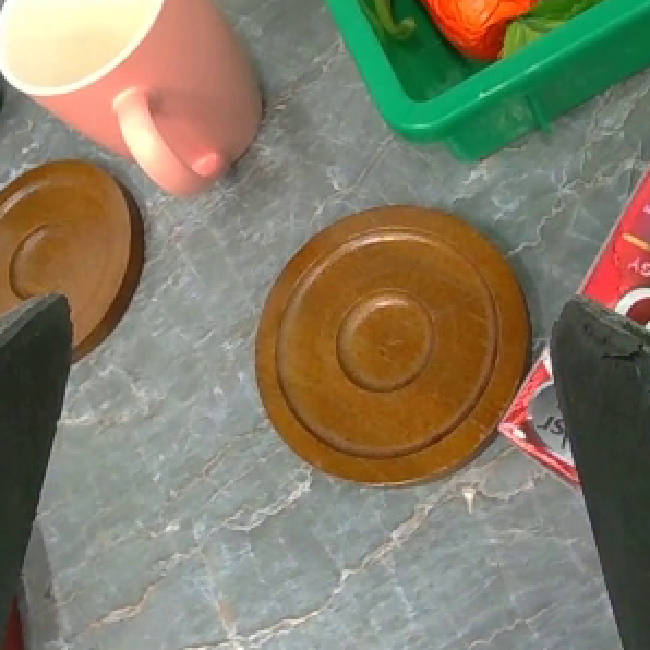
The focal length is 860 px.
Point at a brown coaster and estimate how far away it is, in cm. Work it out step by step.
Pixel: (393, 341)
Edge pixels: (393, 208), (393, 483)
Apparent size = 483 - 208 = 275 px
Physical size ≈ 10.6 cm
Depth = focal length * physical size / apparent size = 860 * 10.6 / 275 = 33.1 cm
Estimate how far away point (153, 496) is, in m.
0.35
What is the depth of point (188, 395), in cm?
36.5
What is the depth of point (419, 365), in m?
0.32
